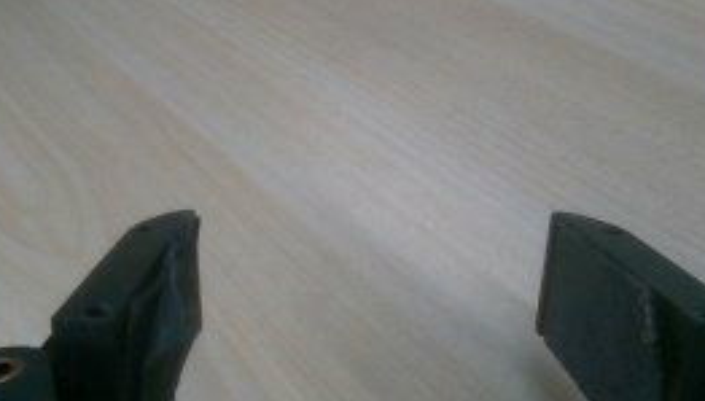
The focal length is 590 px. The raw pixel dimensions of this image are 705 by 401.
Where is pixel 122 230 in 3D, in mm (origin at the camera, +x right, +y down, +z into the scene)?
(-64, 8, 160)

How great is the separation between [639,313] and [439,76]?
0.313ft

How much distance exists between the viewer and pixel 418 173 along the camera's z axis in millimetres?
147

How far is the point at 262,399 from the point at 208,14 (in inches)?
4.91

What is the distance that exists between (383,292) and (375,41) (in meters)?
0.074

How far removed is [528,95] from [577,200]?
3.1 cm

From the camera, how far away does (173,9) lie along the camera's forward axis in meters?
0.195

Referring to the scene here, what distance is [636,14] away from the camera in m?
0.153

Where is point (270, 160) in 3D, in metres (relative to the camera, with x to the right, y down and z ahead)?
(-0.023, -0.011, 0.159)

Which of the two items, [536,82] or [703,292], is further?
[536,82]

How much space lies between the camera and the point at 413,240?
13.9 centimetres

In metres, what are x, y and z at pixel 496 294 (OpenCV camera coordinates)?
(0.031, 0.021, 0.130)

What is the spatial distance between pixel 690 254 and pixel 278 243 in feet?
0.299

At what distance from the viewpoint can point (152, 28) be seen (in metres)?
0.194

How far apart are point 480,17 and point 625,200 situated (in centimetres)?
6.4

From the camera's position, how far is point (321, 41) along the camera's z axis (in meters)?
0.173

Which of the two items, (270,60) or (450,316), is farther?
(270,60)

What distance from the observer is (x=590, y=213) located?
133mm

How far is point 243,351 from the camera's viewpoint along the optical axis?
0.136 metres

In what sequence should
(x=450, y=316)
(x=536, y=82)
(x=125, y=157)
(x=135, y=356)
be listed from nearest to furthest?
(x=135, y=356) < (x=450, y=316) < (x=536, y=82) < (x=125, y=157)

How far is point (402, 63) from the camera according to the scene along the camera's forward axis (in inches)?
6.42

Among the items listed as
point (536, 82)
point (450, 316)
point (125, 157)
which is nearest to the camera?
point (450, 316)

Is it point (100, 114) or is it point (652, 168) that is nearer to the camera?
point (652, 168)
